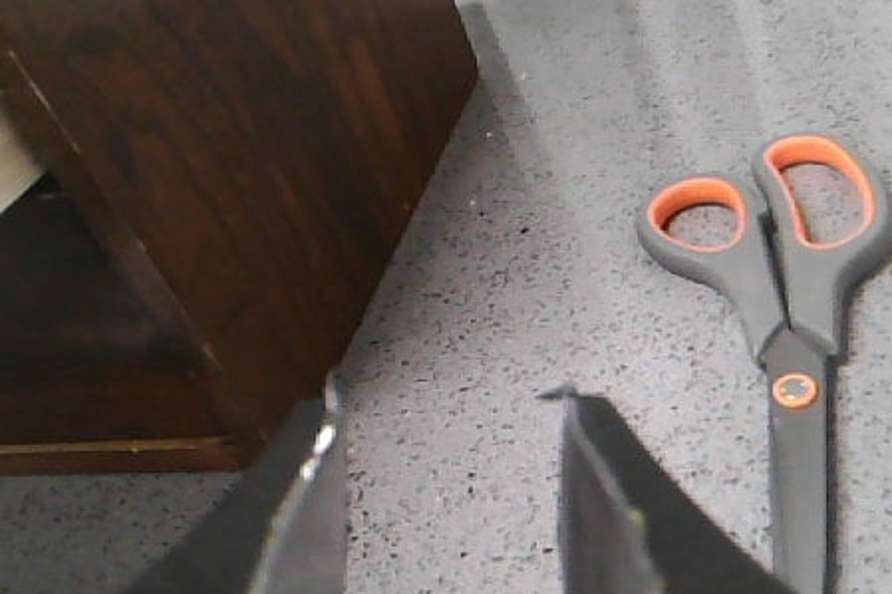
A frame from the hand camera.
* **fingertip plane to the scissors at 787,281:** 16.0cm
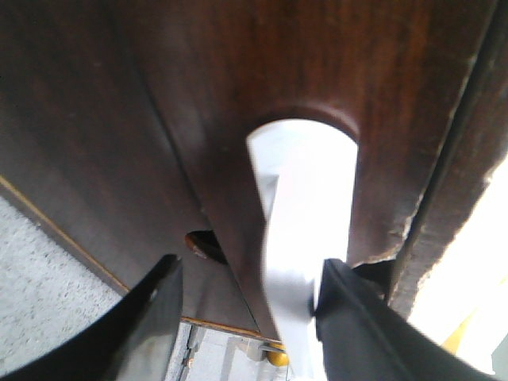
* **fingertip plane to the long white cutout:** 1.0cm
